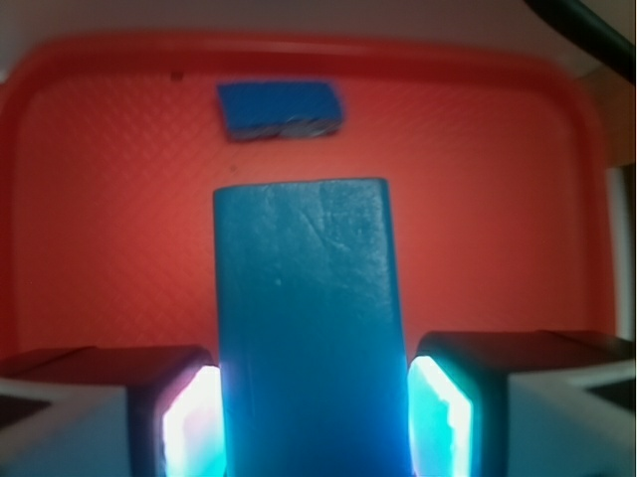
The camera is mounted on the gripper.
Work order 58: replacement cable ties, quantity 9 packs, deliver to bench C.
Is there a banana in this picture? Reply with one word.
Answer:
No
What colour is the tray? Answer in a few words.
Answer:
Red or reddish-orange.
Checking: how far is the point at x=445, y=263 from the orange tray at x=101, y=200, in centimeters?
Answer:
21.1
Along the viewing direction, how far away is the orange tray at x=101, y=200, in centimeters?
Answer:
18.1
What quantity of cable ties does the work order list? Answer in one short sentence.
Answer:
The work order lists 9 packs of cable ties.
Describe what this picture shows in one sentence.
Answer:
A large blue rectangular block is between the two fingers of a gripper above a red tray, with a smaller blue block lying in the tray.
